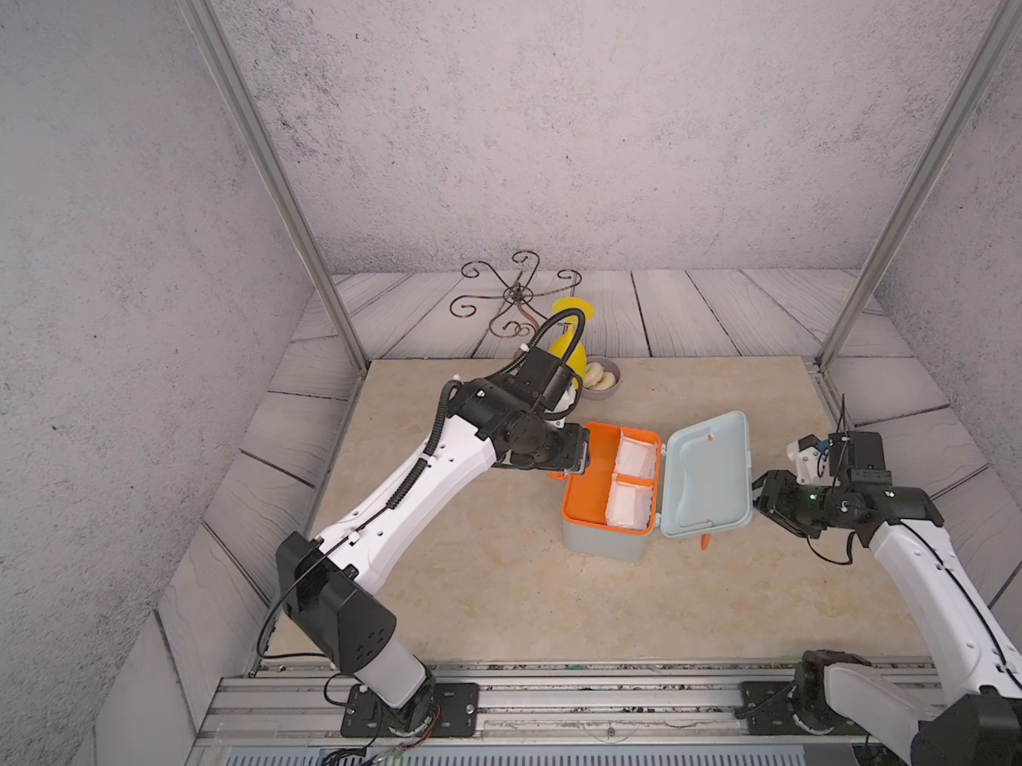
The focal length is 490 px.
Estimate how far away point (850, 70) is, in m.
0.79
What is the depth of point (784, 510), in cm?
70.4
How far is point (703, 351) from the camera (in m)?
1.26
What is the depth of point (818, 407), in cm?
115.5
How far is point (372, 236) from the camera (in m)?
1.02
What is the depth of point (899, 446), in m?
0.99
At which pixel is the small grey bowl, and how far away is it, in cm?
(609, 366), 114.1 cm
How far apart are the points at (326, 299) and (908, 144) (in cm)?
119.1
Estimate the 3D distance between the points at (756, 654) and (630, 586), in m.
0.23
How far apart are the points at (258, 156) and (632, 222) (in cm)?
68.9
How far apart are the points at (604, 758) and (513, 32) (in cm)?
109.5
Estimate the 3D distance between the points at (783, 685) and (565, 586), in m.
0.38
